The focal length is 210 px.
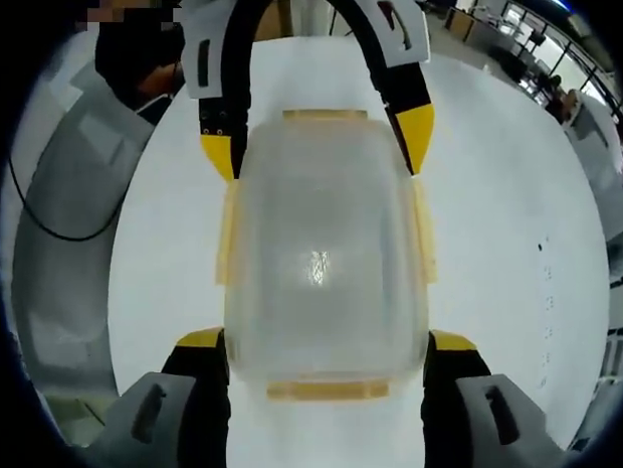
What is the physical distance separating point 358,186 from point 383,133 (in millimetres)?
54

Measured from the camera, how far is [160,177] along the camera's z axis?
0.220 metres

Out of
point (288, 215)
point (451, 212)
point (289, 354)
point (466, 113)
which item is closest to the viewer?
point (289, 354)

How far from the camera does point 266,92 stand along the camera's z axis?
0.254 metres

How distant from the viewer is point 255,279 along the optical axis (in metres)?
0.114

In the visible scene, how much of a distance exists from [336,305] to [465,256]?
0.154 m

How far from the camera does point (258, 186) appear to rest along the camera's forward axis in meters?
0.132

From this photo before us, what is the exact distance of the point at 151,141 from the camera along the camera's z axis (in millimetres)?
248

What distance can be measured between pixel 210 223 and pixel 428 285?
0.213 meters

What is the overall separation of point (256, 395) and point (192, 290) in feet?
0.370

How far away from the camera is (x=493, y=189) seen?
0.191 metres

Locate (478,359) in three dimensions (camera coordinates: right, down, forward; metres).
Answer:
(0.070, 0.053, 0.057)

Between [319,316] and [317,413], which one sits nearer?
[319,316]

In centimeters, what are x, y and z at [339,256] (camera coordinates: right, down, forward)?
(1.5, 1.2, 11.6)

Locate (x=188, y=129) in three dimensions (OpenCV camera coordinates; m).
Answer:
(-0.180, -0.151, 0.243)

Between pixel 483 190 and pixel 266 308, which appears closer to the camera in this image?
pixel 266 308

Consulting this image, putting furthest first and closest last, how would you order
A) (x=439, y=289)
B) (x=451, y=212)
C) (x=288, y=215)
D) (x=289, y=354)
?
(x=451, y=212) → (x=439, y=289) → (x=288, y=215) → (x=289, y=354)

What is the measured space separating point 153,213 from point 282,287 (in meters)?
0.205

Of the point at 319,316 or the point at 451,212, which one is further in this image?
the point at 451,212

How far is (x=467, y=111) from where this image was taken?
0.779 ft

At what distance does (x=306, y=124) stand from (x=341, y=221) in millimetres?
80

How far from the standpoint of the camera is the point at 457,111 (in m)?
0.236

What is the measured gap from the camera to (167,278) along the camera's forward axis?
0.179 metres
